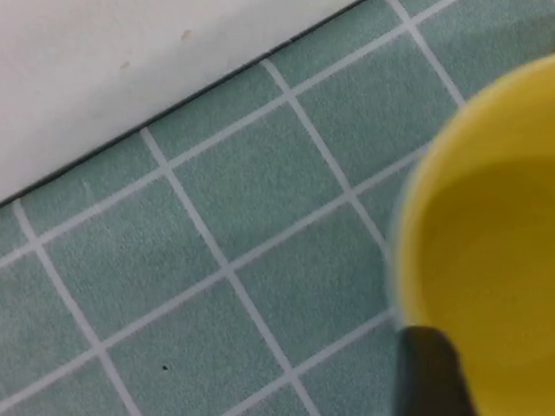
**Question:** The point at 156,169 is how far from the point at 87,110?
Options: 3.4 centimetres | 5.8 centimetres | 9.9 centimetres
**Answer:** 3.4 centimetres

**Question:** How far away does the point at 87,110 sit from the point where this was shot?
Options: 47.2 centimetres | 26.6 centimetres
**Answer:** 26.6 centimetres

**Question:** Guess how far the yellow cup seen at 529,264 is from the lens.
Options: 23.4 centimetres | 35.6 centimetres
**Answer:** 23.4 centimetres

